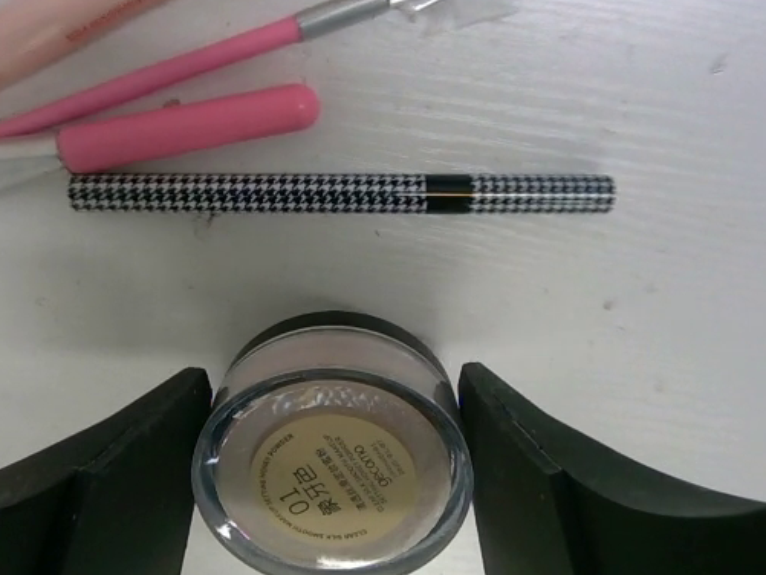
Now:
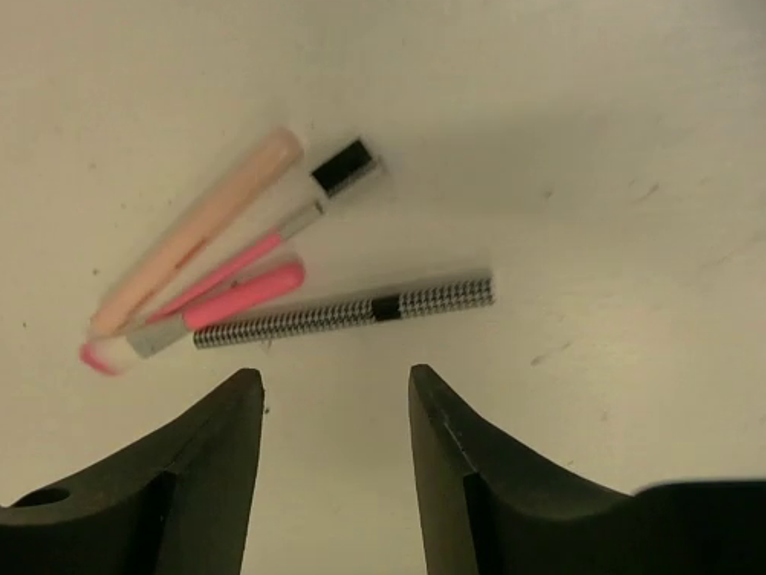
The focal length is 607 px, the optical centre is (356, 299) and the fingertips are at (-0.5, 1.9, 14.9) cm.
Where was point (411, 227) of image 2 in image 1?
[514, 70]
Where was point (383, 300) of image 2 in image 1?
[443, 178]
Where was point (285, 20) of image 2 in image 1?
out of view
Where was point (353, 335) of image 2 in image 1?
[364, 226]
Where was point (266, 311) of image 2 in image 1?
[219, 163]
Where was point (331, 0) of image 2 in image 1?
out of view
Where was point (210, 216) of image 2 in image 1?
out of view
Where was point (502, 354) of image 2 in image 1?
[575, 285]
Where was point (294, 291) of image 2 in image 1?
[291, 133]
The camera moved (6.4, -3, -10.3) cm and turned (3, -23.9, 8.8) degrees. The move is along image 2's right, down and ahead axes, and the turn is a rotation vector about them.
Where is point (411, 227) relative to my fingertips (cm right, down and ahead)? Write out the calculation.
Match in image 1: (514, 70)
Lens distortion: small
With the camera's turn undone = (514, 70) rotated by (-3, 23.9, -8.8) degrees = (783, 14)
Parallax in x = 783 - 411 = 372 px
Pixels from centre = 783 - 356 = 427 px
Depth = (focal length × move right - pixels from centre × move ahead) / parallax = (607 × 6.4 - 427 × (-10.3)) / 372 = (3884.8 - (-4398.1)) / 372 = 8282.9 / 372 = 22.3 cm
Right of the camera = (x - centre x) × depth / focal length = (411 - 356) × 22.3 / 607 = 2.0 cm
Down from the camera = (y - centre y) × depth / focal length = (227 - 299) × 22.3 / 607 = -2.6 cm
Offset = (right, down, depth) - fingertips = (2.0, -2.6, 22.3) - (-0.5, 1.9, 14.9) = (2.5, -4.5, 7.4) cm
Is that point where the fingertips would close? no
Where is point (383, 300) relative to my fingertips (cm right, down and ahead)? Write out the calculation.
Match in image 1: (443, 178)
Lens distortion: small
With the camera's turn undone = (443, 178) rotated by (-3, 23.9, -8.8) degrees = (710, 159)
Parallax in x = 710 - 383 = 327 px
Pixels from centre = 710 - 356 = 354 px
Depth = (focal length × move right - pixels from centre × move ahead) / parallax = (607 × 6.4 - 354 × (-10.3)) / 327 = (3884.8 - (-3646.2)) / 327 = 7531 / 327 = 23.0 cm
Right of the camera = (x - centre x) × depth / focal length = (383 - 356) × 23.0 / 607 = 1.0 cm
Down from the camera = (y - centre y) × depth / focal length = (300 - 299) × 23.0 / 607 = 0.0 cm
Offset = (right, down, depth) - fingertips = (1.0, 0.0, 23.0) - (-0.5, 1.9, 14.9) = (1.5, -1.9, 8.1) cm
Is that point where the fingertips would close? no
